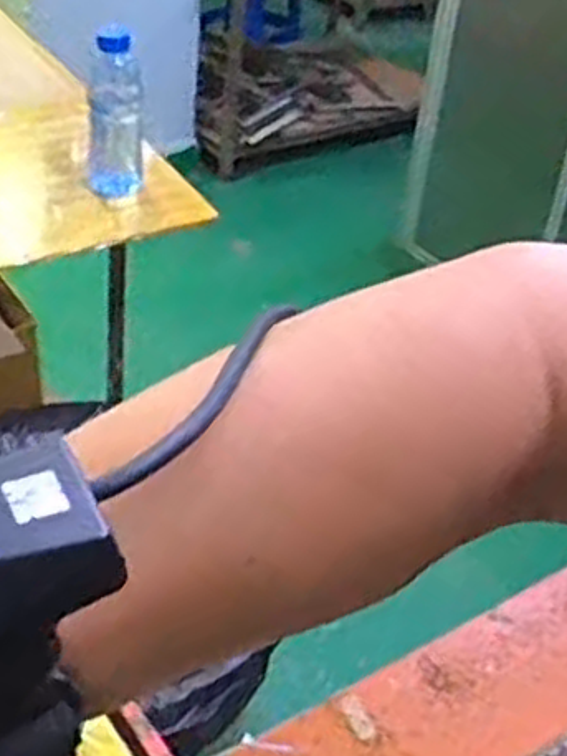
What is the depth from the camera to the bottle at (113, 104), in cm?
136.9
